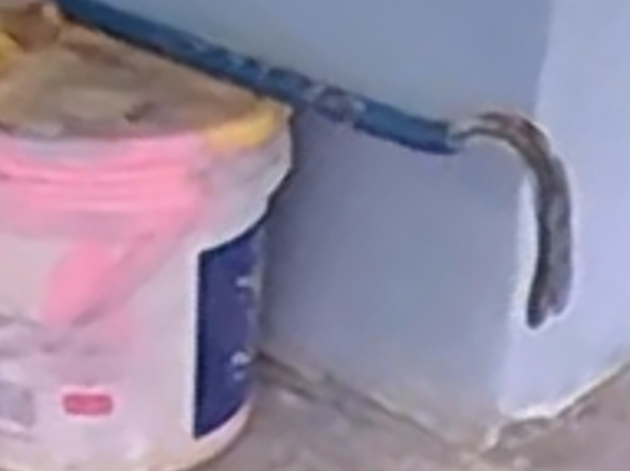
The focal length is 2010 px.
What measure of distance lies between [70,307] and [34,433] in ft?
0.24

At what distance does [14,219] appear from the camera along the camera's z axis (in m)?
0.96

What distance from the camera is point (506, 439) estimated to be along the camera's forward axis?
1105mm

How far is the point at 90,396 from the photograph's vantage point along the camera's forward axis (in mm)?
1014

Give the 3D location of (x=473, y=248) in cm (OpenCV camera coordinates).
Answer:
(8.4, 0.7, 107.2)

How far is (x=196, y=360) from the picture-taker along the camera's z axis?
1.04 meters

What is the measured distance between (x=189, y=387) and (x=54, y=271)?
3.83 inches

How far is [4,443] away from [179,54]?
0.742 ft

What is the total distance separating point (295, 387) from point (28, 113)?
8.87 inches

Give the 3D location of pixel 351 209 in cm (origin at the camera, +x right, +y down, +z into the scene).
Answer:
(1.9, -1.4, 106.6)

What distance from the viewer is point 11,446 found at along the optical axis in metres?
1.03

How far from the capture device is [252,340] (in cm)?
108.8

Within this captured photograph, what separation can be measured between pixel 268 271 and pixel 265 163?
0.08 metres

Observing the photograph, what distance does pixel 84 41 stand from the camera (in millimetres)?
1101

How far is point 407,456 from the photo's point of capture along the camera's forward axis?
1088 mm

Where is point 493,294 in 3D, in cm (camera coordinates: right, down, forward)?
(9.5, 3.2, 107.8)

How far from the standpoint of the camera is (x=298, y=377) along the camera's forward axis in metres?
1.14

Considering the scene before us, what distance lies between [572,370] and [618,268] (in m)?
0.07
